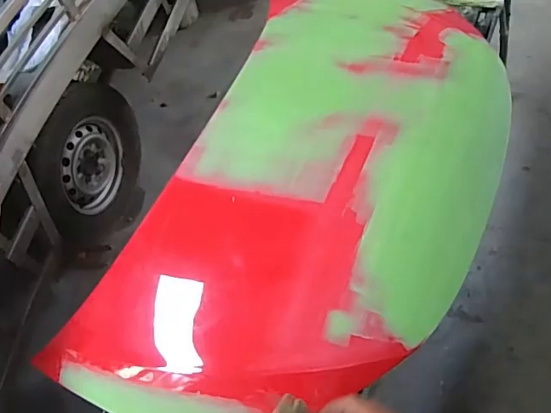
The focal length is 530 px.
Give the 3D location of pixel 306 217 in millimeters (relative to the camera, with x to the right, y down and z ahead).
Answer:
(57, 20, 965)

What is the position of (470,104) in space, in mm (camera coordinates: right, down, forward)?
(389, -211, 997)

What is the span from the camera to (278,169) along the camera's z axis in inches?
40.95

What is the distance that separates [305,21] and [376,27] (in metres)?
0.210

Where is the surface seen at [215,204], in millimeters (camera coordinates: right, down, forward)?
(-123, -4, 1058)

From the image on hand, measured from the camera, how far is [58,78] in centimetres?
157.0

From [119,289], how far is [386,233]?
1.877 feet

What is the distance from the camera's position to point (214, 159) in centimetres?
112.7

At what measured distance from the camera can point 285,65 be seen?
3.993 feet

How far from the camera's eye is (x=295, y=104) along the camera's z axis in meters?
1.131

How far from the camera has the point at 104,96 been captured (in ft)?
6.533

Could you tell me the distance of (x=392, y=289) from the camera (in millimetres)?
851

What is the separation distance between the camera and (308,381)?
85.2 cm

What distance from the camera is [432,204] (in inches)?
35.24
